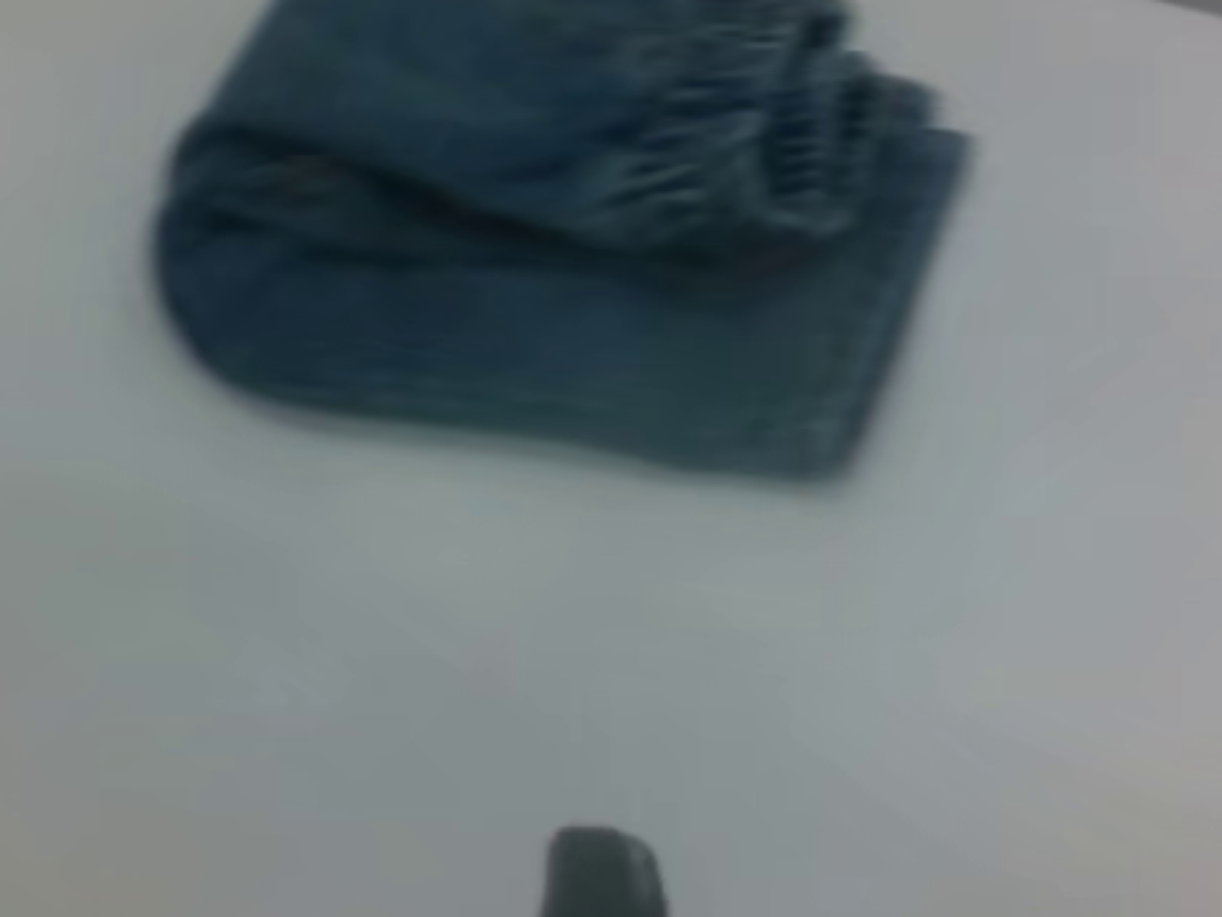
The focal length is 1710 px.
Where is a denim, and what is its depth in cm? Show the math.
Position in the image: (526, 173)
Endpoints: (201, 118), (929, 250)
Apparent span = √((929 - 201)² + (250 - 118)²) = 740 px
Physical span ≈ 27.5 cm
Distance = focal length × physical span / apparent span = 1710 × 27.5 / 740 = 63.5 cm
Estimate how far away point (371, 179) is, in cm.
63.1
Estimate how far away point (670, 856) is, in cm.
50.1
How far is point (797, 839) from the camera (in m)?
0.506
